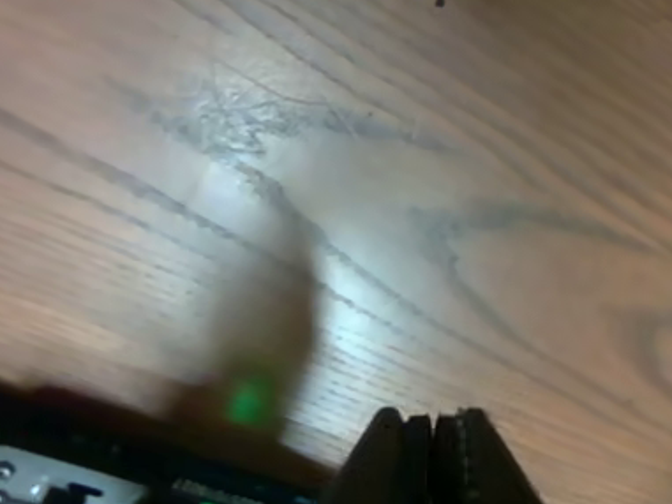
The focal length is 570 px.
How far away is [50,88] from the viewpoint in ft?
0.744

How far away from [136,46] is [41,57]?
0.035 m

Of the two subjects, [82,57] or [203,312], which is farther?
[203,312]

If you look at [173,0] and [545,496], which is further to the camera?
[545,496]

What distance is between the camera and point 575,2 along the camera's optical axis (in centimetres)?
18.9

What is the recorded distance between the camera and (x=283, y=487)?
31.8 cm

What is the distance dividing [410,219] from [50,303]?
0.538 feet

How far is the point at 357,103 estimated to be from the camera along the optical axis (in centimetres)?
21.6

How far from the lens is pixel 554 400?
0.278 meters

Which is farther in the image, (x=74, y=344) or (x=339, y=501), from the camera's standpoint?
(x=74, y=344)

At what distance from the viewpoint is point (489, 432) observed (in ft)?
0.266

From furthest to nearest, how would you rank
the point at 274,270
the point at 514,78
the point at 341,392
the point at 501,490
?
the point at 341,392 > the point at 274,270 > the point at 514,78 > the point at 501,490

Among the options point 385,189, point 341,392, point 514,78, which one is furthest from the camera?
point 341,392

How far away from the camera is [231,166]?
23.4cm

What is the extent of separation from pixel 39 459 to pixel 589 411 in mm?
264

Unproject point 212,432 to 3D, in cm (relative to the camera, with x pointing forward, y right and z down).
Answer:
(30.8, -6.1, 9.2)

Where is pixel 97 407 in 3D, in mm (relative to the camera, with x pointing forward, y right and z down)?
(306, -115, 77)

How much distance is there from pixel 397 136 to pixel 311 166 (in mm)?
36

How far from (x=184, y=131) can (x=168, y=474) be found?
0.568 feet

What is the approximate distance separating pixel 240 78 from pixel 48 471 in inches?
8.05

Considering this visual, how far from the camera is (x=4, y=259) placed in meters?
0.267

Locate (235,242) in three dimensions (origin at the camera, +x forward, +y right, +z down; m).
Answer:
(0.251, -0.041, -0.004)

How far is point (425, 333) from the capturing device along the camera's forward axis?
26.5cm
